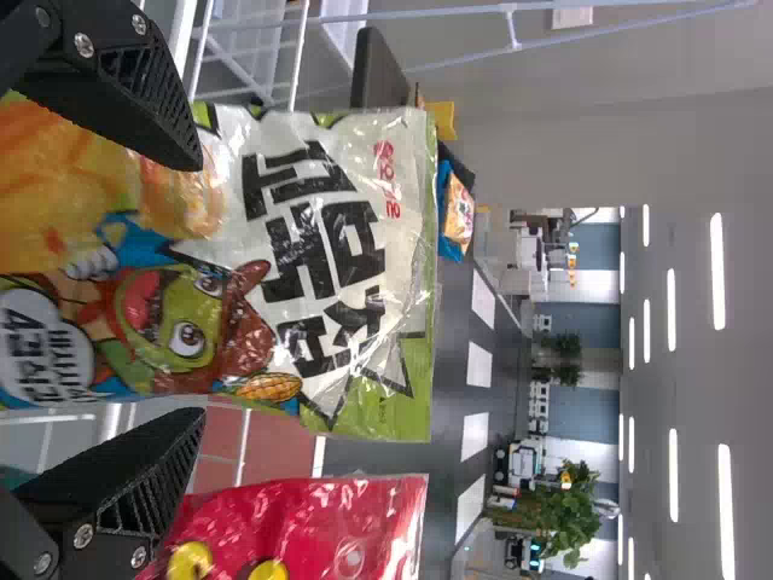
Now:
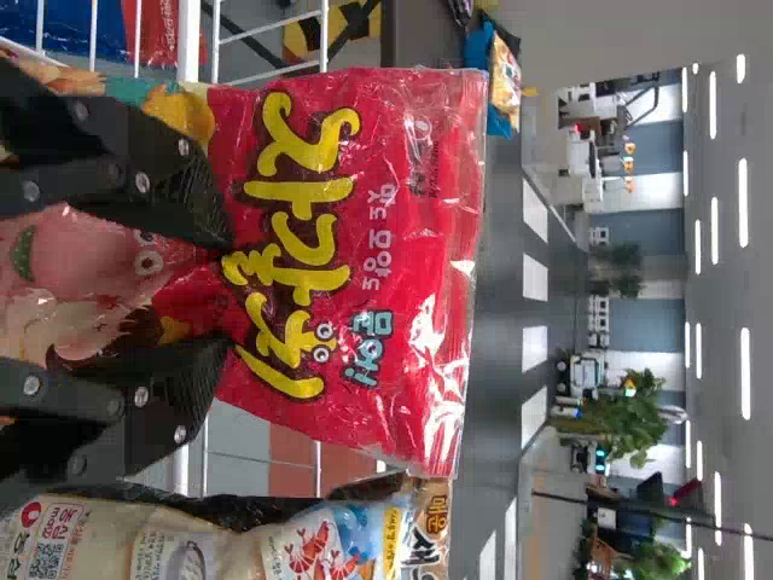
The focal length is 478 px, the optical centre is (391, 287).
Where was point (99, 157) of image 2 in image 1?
moved
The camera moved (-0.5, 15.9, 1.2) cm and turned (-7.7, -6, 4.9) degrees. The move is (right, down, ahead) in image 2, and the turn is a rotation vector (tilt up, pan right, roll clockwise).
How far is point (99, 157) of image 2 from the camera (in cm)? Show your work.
Match in image 1: it moved, so can't triangulate
Estimated depth ≈ 11.1 cm
